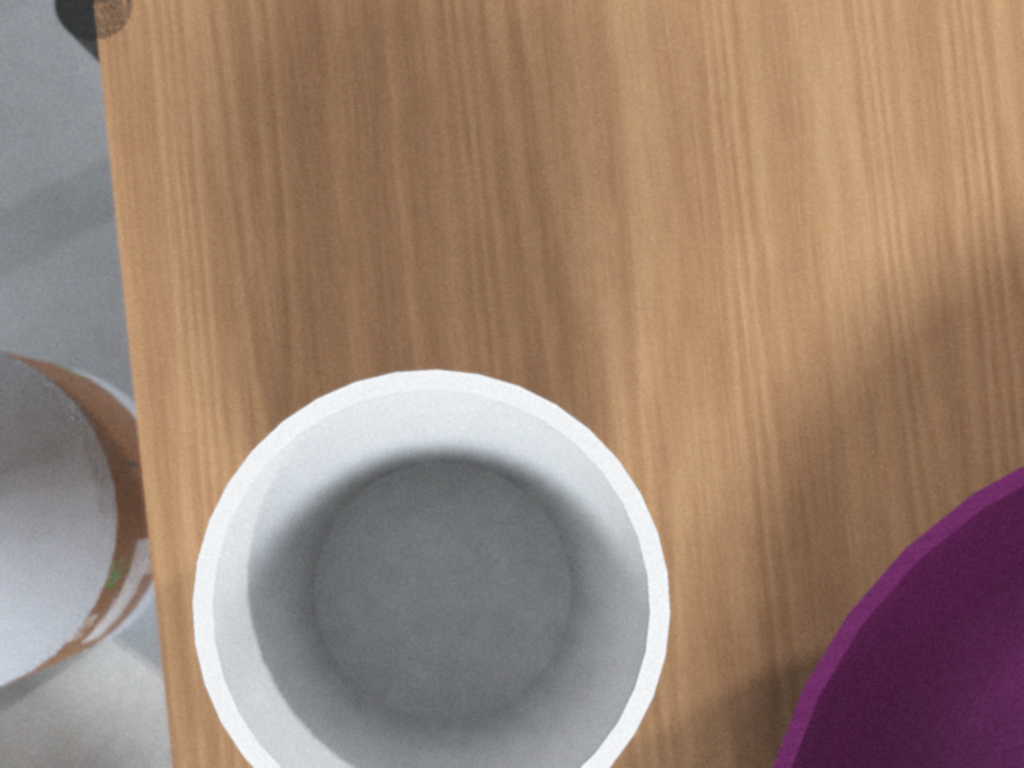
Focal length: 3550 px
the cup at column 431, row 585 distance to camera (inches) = 26
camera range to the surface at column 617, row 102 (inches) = 26
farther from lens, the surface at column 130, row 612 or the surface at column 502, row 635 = surface at column 130, row 612
